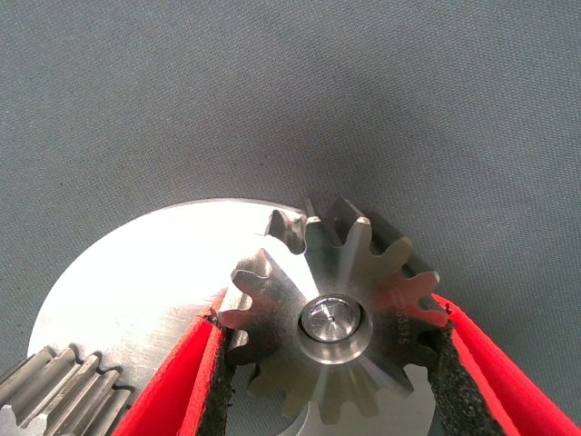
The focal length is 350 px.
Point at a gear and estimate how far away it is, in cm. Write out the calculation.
Location: (331, 326)
Opposite edges: (246, 260), (404, 365)
Size in pixels = sqrt((404 - 246)^2 + (365 - 260)^2) = 190 px
True size ≈ 4.2 cm
Distance = focal length * true size / size in pixels = 350 * 4.2 / 190 = 7.7 cm
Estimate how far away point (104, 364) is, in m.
0.110
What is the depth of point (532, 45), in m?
0.099
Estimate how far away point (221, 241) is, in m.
0.103
